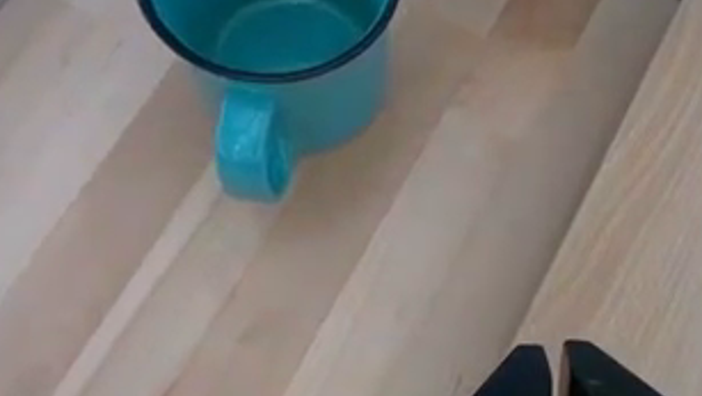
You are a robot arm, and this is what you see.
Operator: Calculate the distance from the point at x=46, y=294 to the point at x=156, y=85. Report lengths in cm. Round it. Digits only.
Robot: 12
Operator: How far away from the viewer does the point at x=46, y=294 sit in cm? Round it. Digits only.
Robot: 39
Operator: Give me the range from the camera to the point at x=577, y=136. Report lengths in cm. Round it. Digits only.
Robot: 41
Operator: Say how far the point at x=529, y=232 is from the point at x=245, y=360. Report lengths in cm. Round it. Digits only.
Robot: 16
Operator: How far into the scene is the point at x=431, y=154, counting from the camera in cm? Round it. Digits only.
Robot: 41
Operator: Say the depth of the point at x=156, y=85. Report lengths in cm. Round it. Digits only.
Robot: 43
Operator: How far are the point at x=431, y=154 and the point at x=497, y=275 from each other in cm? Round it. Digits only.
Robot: 8
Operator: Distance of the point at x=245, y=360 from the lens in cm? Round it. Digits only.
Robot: 38
